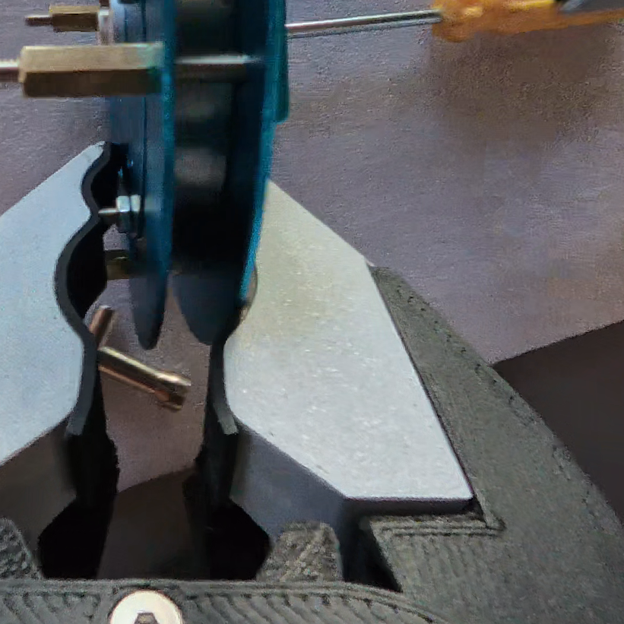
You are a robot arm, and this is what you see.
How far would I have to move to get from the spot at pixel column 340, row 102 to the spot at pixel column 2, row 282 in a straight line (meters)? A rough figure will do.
0.13 m.
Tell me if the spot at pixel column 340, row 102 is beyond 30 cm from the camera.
Nope.
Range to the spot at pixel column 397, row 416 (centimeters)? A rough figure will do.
8 cm.
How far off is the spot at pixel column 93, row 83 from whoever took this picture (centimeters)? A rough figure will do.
7 cm.
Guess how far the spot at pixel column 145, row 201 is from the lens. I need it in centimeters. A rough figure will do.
9 cm.
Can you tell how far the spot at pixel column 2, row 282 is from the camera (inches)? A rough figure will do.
3 in.
